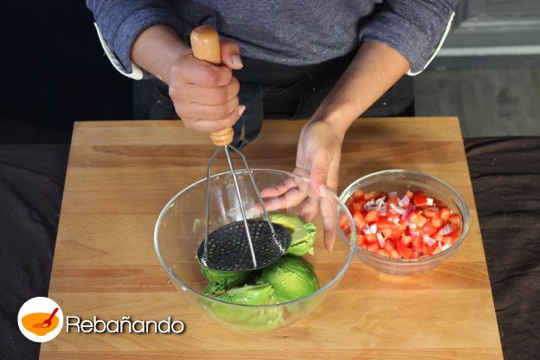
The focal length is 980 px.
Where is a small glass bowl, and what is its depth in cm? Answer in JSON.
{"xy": [401, 187], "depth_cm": 121.8}
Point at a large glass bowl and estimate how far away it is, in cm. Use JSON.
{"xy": [227, 211], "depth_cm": 117.9}
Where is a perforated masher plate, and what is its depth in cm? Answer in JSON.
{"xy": [238, 246], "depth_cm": 108.8}
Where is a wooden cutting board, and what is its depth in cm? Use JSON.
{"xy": [335, 329], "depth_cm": 109.4}
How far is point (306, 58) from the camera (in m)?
1.32
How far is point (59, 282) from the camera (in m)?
1.15
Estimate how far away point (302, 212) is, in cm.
114.6
